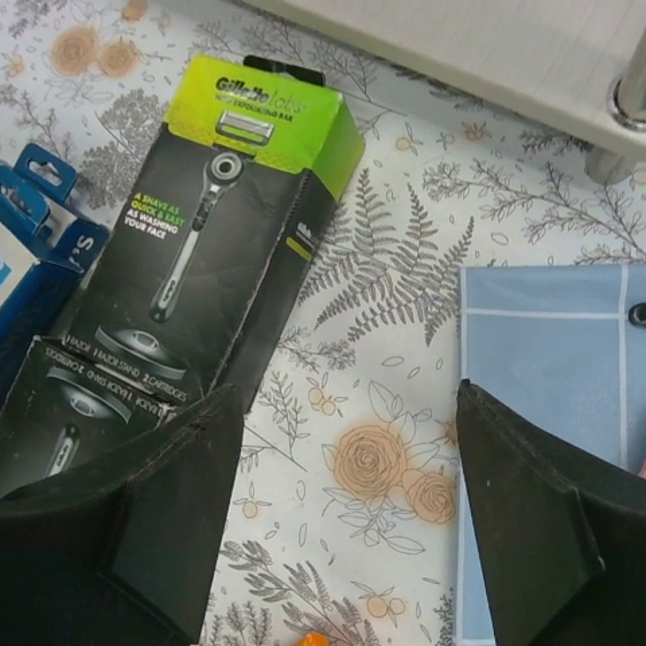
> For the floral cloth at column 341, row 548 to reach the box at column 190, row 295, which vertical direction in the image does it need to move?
up
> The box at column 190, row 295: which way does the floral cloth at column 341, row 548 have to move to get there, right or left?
left
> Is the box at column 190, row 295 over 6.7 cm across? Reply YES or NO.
YES
